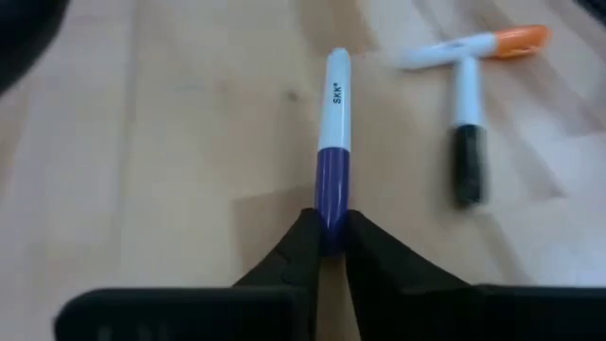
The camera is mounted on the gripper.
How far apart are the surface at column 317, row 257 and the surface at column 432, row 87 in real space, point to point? 4.0 inches
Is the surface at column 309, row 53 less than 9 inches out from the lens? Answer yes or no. yes
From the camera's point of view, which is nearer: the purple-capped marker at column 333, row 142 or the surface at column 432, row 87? the purple-capped marker at column 333, row 142
